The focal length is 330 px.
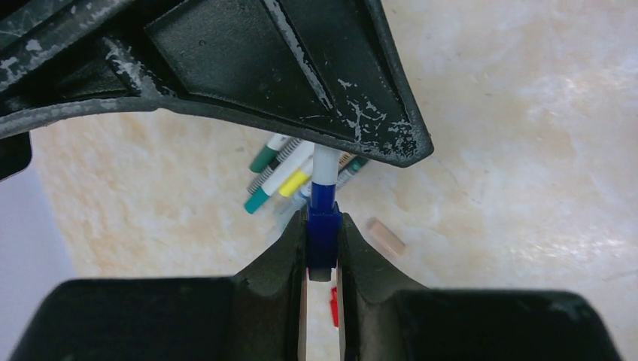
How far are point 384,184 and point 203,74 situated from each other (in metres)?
0.17

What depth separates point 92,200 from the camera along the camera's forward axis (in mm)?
426

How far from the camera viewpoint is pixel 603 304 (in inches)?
7.77

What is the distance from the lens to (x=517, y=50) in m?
0.19

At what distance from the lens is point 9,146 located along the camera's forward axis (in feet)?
0.40

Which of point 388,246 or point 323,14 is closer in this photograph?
point 323,14

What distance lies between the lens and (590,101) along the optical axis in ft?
0.58

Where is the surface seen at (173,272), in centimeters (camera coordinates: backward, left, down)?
(-38.2, 17.8, 10.9)

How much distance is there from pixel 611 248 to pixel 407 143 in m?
0.17

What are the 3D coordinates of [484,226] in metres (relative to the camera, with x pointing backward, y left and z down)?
(-0.218, -0.108, 0.031)

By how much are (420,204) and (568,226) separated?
89mm

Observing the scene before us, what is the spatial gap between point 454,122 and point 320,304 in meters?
0.19

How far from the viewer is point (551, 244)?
202 mm

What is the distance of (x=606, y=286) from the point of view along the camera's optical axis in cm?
19.5

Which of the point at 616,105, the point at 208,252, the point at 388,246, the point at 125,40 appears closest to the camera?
the point at 125,40

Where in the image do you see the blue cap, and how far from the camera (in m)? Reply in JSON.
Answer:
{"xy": [321, 248], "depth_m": 0.121}

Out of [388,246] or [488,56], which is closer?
[488,56]

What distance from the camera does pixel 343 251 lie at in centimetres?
10.2
